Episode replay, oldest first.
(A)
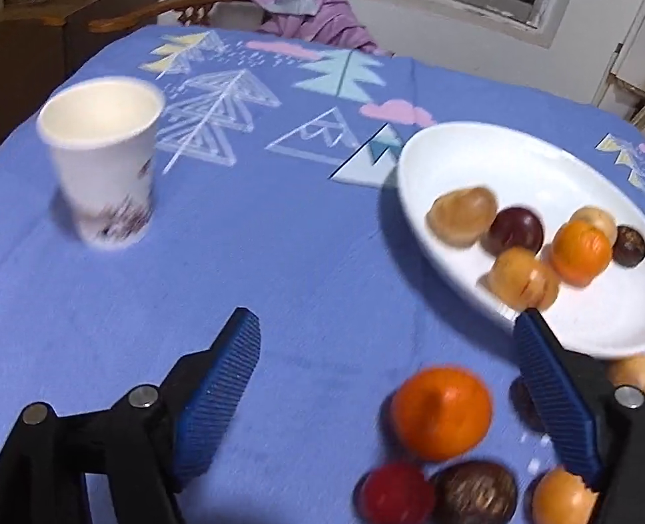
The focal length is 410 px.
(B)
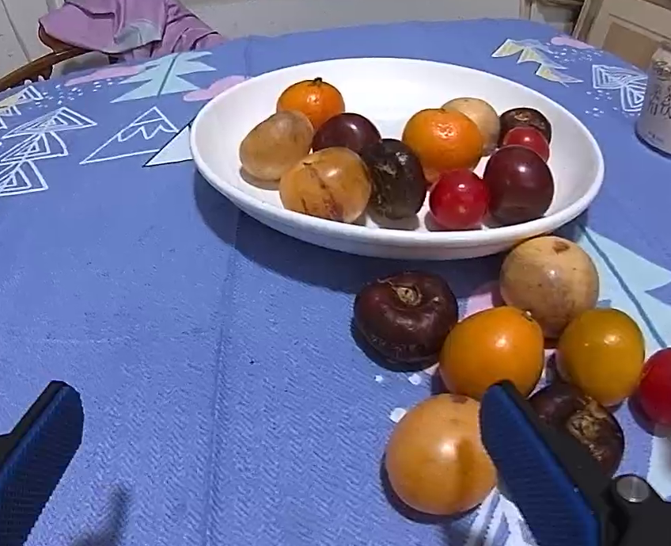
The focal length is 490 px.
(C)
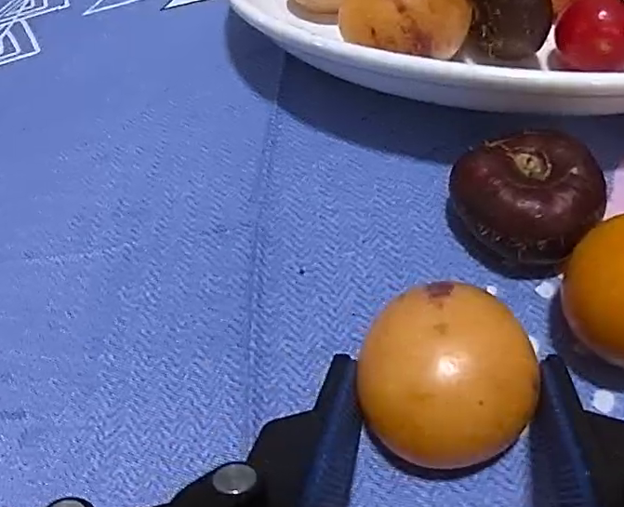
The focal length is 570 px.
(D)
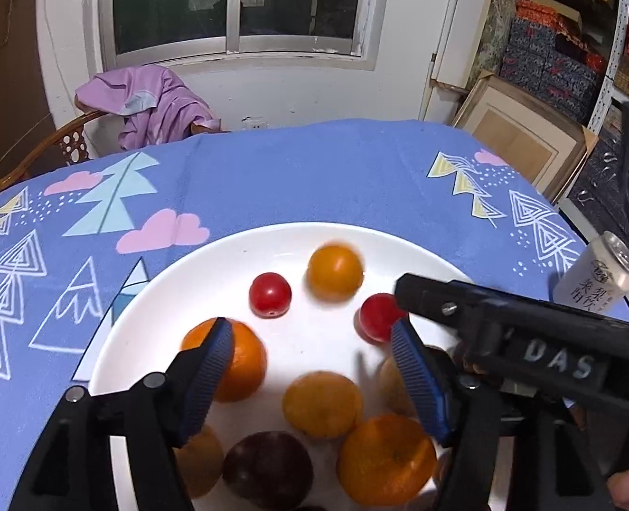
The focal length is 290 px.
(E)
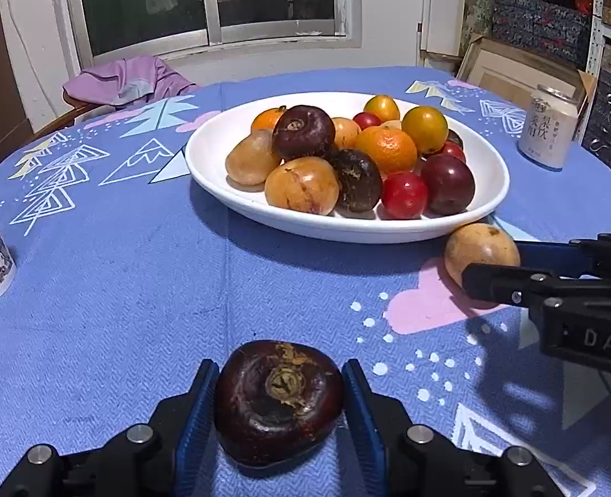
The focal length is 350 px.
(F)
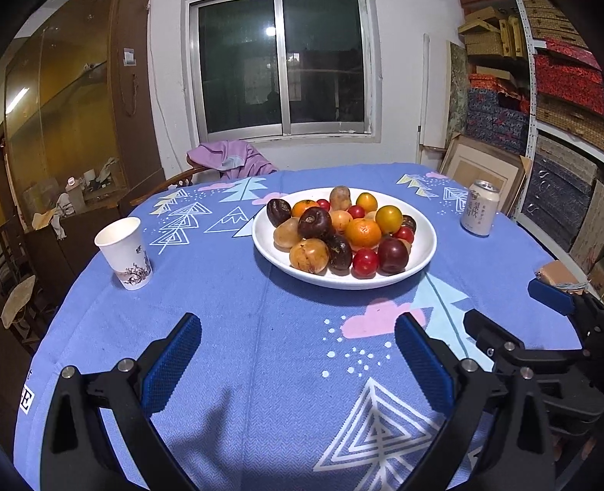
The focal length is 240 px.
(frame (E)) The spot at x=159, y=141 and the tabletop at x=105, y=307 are 0.244 metres apart.
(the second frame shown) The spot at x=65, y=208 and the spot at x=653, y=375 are 0.339 metres apart.
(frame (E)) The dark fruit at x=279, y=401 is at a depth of 0.100 metres.
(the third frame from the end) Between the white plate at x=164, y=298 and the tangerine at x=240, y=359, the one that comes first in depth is the tangerine.
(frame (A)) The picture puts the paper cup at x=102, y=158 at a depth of 0.181 metres.
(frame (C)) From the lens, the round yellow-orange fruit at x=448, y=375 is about 0.103 metres away.
